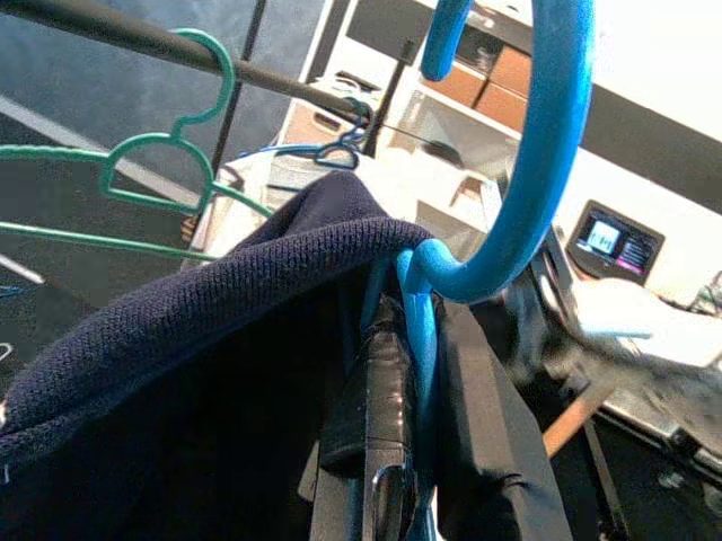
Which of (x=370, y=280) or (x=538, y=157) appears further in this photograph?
(x=370, y=280)

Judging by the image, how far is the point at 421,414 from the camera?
0.228 feet

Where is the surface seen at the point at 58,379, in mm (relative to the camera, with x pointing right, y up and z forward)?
(-55, -19, 81)

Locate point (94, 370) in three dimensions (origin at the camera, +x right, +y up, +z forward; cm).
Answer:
(-4.8, -1.8, 8.2)

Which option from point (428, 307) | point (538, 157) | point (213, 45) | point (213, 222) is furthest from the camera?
point (213, 222)

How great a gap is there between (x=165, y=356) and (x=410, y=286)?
0.046 metres

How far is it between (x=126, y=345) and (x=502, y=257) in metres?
0.066

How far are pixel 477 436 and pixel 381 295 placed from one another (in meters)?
0.033

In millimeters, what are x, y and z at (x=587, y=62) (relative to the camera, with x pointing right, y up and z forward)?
(28, 26, 58)

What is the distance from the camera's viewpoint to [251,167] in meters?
0.693

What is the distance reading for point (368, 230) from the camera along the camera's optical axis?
88mm

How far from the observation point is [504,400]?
0.222 feet

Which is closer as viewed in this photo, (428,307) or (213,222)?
(428,307)

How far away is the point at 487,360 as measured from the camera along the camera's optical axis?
0.074 m

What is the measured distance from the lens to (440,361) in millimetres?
76

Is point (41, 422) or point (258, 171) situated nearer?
point (41, 422)

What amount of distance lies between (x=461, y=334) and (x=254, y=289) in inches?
1.49

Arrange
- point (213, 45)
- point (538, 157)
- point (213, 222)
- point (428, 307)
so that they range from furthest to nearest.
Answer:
1. point (213, 222)
2. point (213, 45)
3. point (428, 307)
4. point (538, 157)

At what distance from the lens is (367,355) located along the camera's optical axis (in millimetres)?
74

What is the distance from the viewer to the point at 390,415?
0.064 metres

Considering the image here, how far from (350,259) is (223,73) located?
0.319 meters

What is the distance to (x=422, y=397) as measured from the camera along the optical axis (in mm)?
71
